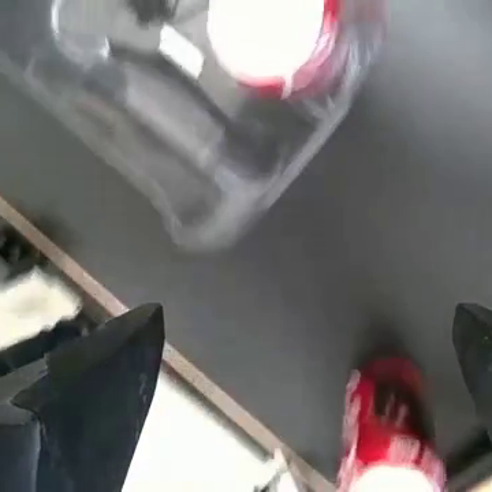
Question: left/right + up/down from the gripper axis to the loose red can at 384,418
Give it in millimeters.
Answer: Right 69 millimeters / down 152 millimeters.

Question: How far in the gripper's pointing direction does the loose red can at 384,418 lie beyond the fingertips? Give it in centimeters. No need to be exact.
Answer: Roughly 14 centimeters.

